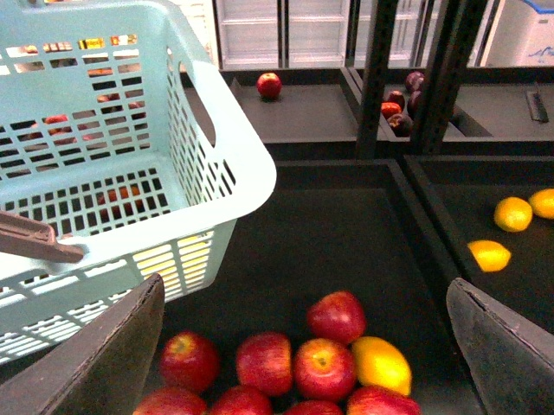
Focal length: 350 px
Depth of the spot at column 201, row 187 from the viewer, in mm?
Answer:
342mm.
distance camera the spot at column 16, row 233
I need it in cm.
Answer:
14.9cm.
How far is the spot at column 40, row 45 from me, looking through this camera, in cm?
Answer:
31.7cm.
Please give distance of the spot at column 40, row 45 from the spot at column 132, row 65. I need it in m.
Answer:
0.084m.
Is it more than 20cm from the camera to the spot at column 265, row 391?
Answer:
Yes.
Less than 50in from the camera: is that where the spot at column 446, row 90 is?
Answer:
Yes.
